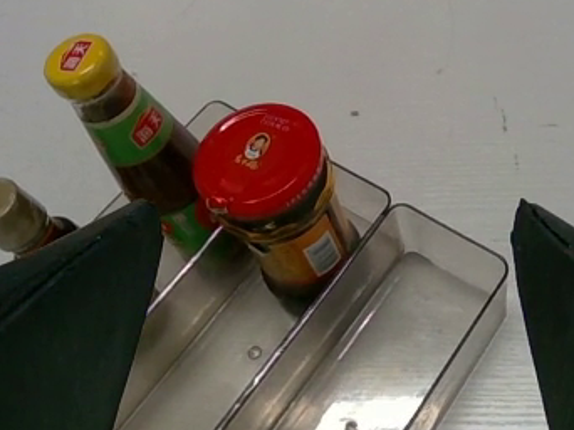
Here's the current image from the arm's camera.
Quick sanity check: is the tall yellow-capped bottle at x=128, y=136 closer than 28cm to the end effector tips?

Yes.

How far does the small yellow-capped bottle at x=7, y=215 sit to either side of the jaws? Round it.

It comes to 16cm to the left.

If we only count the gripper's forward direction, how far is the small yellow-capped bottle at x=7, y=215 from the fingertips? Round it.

Looks like 9cm.

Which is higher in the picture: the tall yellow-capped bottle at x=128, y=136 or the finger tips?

The tall yellow-capped bottle at x=128, y=136 is higher in the picture.

